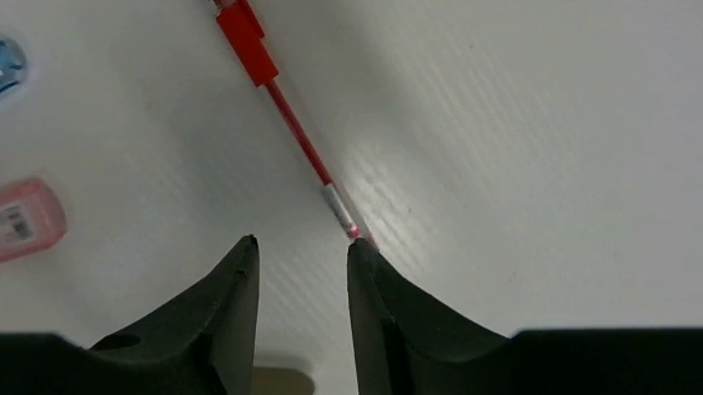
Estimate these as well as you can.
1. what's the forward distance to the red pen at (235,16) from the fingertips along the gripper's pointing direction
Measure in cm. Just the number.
8.1
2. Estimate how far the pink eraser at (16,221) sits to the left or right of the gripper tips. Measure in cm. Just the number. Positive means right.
-11.0
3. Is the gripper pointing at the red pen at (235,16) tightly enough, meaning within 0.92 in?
nope
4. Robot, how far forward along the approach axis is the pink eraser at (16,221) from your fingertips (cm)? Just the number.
3.0
